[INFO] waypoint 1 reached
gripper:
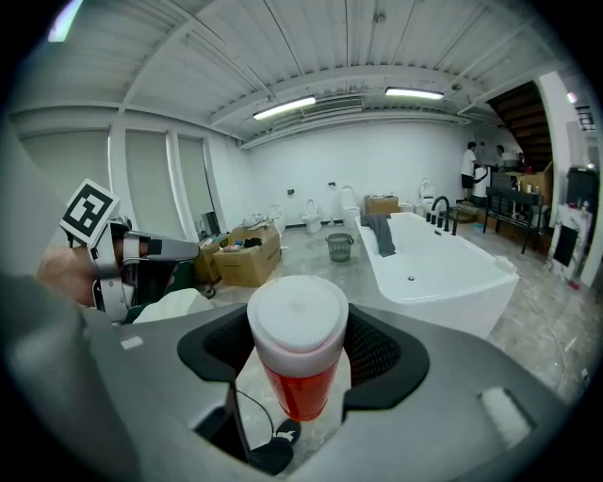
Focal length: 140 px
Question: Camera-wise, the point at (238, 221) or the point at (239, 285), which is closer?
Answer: The point at (239, 285).

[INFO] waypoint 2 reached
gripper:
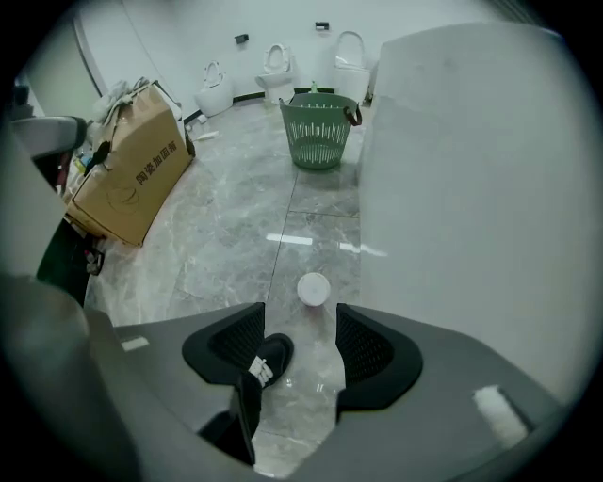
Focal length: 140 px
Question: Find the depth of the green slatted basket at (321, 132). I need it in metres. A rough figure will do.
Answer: Approximately 0.5 m.

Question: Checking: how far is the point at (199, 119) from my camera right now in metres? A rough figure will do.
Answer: Approximately 1.3 m.

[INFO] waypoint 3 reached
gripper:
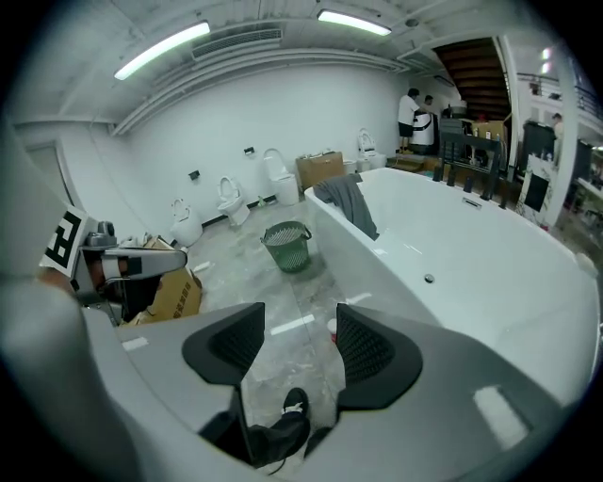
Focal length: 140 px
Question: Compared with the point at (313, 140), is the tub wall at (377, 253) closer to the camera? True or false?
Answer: True.

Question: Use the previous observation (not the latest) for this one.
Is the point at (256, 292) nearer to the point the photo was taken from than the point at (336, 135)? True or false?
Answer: True.

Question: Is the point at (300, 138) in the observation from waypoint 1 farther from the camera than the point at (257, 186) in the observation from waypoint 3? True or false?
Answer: True.

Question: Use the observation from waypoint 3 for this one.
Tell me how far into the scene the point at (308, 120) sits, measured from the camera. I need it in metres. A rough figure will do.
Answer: Approximately 2.3 m.

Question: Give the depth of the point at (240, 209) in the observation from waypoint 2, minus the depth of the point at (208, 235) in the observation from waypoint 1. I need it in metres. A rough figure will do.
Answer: -2.0 m.

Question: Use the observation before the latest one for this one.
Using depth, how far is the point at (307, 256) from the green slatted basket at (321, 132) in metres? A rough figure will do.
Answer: Approximately 0.5 m.

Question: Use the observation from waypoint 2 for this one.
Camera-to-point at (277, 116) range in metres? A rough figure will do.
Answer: Approximately 1.1 m.

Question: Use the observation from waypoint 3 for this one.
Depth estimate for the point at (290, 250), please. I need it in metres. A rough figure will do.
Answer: Approximately 1.0 m.

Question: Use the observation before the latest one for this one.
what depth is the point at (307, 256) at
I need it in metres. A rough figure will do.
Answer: Approximately 0.5 m.

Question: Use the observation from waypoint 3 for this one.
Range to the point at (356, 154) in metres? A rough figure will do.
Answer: Approximately 2.8 m.

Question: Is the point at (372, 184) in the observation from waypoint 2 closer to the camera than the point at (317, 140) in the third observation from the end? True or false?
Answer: True.

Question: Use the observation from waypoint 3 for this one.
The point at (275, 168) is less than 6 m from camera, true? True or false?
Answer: True.

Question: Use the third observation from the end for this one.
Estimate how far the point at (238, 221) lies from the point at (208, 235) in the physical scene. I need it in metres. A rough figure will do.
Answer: Approximately 0.8 m.

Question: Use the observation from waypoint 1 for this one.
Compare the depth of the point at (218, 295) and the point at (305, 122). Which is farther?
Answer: The point at (305, 122).

